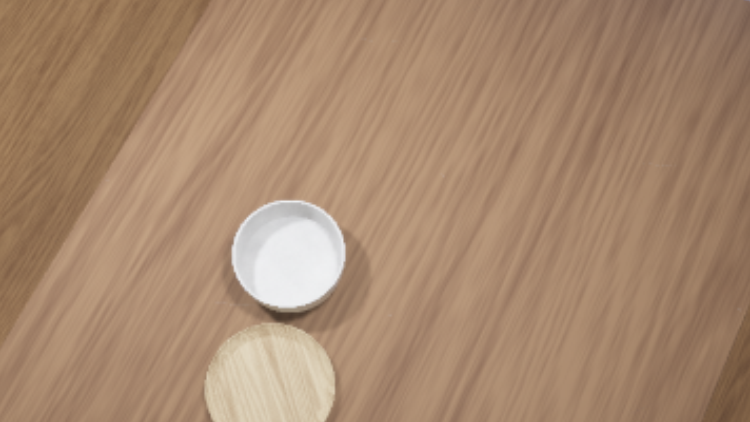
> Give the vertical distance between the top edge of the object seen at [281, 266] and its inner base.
3.8 centimeters
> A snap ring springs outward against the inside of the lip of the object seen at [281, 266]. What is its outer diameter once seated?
12.4 centimeters
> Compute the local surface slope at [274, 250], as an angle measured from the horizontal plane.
0 degrees
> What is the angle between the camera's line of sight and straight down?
21 degrees
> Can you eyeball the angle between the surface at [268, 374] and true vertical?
90 degrees
